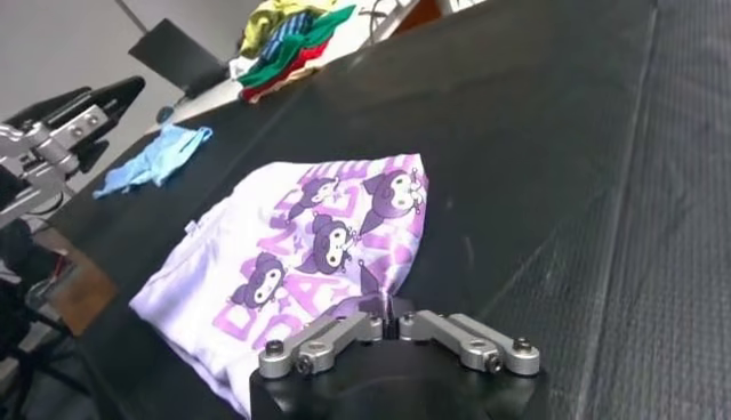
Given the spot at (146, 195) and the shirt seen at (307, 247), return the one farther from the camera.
The spot at (146, 195) is further.

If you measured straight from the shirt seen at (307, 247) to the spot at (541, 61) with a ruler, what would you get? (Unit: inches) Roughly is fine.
It comes to 10 in.

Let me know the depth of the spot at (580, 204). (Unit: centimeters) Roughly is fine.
Maybe 21 cm.

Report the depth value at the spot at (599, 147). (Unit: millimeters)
About 228 mm.

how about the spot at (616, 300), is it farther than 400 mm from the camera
nope

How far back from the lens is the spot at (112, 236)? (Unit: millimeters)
The spot at (112, 236) sits about 736 mm away.

